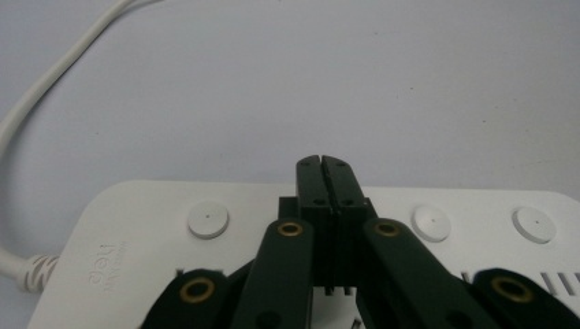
(1) Which lies at a shorter distance from the camera: the point at <230, 121> or the point at <344, 178>?
Solution: the point at <344, 178>
(2) Estimate the distance from the camera to the point at <435, 224>. In centimeters, please.
Solution: 11.2 cm
(3) In three-dimensional space, how far apart are the point at <238, 66> and the point at <435, 224>? In centimeters, please.
Solution: 16.9 cm
